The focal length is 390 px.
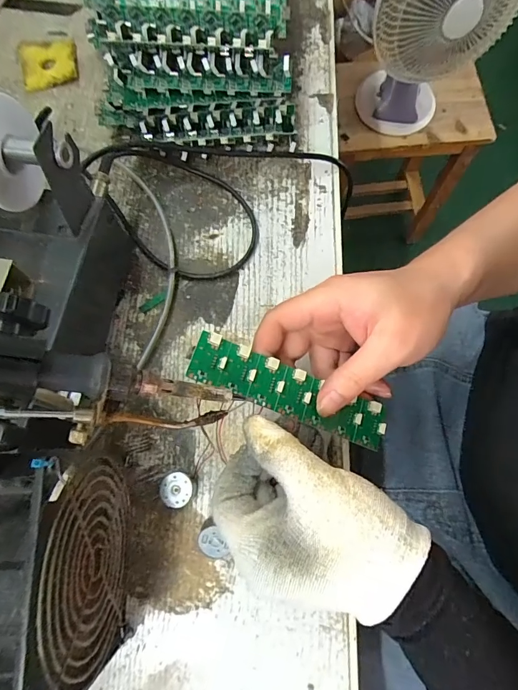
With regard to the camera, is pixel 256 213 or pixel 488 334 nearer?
pixel 256 213

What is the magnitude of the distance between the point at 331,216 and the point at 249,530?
0.26 m

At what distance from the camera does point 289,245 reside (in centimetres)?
34.1

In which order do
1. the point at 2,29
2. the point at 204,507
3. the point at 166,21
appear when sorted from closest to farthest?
1. the point at 204,507
2. the point at 166,21
3. the point at 2,29

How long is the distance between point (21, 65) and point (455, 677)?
0.60 metres

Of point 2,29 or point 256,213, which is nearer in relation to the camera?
point 256,213

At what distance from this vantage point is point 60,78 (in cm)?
39.7

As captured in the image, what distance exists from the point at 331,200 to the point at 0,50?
38.5 cm

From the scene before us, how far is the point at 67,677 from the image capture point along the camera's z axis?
18.3 centimetres

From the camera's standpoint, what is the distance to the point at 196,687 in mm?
251

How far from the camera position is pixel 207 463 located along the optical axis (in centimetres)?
29.3

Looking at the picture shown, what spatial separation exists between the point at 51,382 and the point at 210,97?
0.28m

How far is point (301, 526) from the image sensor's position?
0.20 metres

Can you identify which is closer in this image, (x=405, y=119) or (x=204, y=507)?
(x=204, y=507)

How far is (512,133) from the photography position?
1167 mm

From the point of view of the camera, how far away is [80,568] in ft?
0.66

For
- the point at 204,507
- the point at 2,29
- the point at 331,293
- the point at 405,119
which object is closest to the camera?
the point at 331,293

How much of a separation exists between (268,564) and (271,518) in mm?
22

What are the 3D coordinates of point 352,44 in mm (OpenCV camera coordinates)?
(230, -742, 970)

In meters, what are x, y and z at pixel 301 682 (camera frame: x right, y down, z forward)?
(0.027, 0.214, 0.249)

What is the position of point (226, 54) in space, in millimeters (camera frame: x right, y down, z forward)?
(-26, -233, 316)

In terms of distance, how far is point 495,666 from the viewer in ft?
0.62

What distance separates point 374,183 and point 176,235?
2.819 feet
